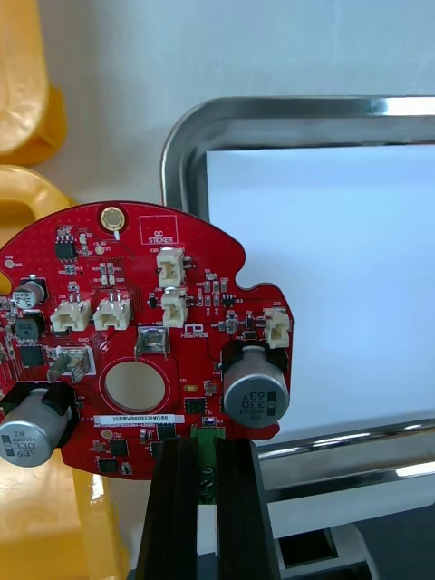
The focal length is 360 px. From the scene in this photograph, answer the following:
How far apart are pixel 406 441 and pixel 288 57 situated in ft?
0.93

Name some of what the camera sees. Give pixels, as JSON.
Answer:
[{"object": "round red circuit board", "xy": [136, 344]}]

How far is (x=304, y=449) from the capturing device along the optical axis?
26.3cm

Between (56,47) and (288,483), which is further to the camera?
(288,483)

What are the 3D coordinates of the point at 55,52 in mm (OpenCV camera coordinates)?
(-86, -129, 197)

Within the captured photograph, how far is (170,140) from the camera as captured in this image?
0.615ft

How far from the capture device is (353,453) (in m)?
0.26

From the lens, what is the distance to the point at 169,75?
0.684 feet

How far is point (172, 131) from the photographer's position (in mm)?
187

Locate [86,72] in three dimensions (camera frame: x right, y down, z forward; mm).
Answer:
(-70, -119, 202)

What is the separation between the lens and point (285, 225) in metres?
0.23

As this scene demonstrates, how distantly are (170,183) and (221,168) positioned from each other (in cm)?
4.4

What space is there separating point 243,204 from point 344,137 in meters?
0.08

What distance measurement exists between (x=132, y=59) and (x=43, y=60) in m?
0.08

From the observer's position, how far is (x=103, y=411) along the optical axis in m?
0.11

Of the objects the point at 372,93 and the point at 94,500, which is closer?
the point at 94,500

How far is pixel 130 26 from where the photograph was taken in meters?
0.20

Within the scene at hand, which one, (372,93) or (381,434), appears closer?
(372,93)
